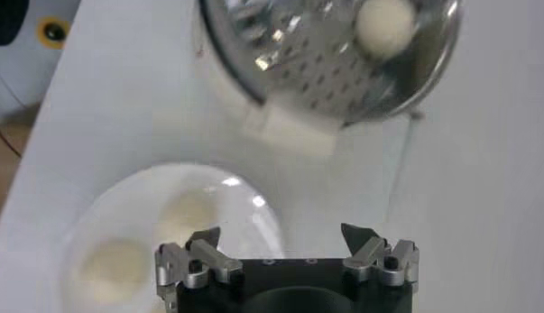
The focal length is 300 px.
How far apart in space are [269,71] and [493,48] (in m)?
0.431

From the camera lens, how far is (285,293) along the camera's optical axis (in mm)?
135

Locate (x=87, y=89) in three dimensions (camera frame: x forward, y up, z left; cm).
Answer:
(40.3, 9.1, 25.2)

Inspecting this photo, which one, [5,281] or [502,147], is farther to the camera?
[502,147]

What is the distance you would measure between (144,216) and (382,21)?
408 millimetres

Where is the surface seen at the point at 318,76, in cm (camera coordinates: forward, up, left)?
(36.0, 9.6, -5.6)

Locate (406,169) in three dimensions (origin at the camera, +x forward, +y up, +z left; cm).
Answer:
(58.7, -2.5, -26.5)

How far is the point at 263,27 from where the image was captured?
1.093ft

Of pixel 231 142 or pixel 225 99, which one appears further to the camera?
pixel 231 142

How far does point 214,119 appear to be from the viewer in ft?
1.520

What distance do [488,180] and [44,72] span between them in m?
1.066

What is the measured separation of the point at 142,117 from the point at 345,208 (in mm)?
376

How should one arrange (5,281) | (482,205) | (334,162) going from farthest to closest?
(334,162) > (482,205) > (5,281)

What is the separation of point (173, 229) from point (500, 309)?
44.5cm

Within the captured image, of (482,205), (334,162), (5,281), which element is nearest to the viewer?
(5,281)

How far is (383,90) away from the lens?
376 millimetres

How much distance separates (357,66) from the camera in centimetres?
38.0

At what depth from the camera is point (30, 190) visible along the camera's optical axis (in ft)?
1.241

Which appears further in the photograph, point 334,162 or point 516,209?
point 334,162

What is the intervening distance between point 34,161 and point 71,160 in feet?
0.137

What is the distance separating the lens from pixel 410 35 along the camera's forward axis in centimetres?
36.4

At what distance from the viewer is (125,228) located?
0.410 meters

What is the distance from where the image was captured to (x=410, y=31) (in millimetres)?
362
